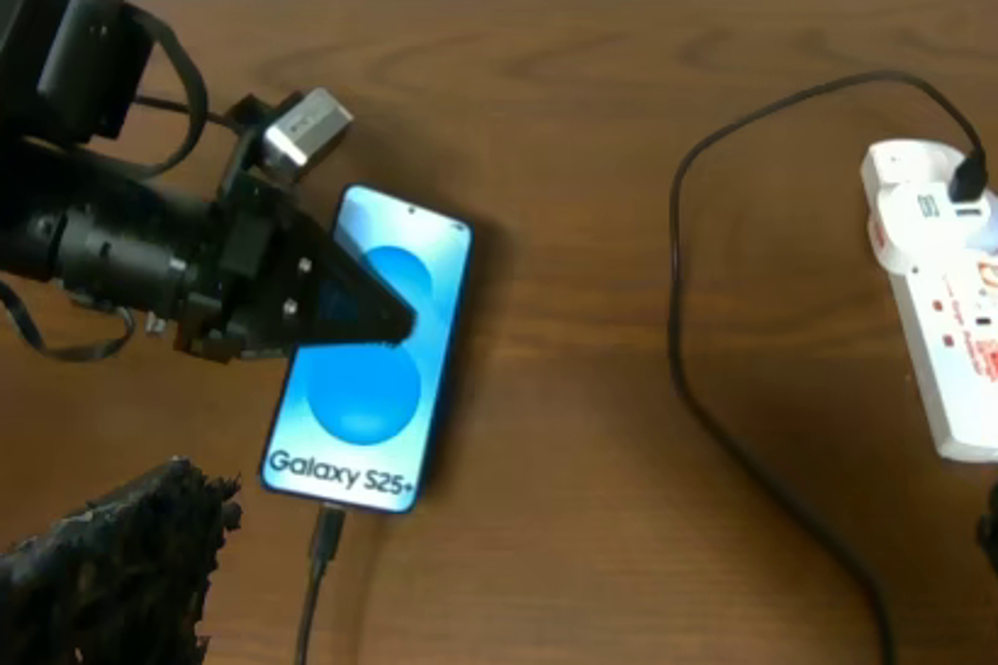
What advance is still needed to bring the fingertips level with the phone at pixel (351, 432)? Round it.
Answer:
0.23 meters
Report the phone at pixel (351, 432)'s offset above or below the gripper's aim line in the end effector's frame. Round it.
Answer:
Down: 0.16 meters
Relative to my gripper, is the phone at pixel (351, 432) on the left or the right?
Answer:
Left
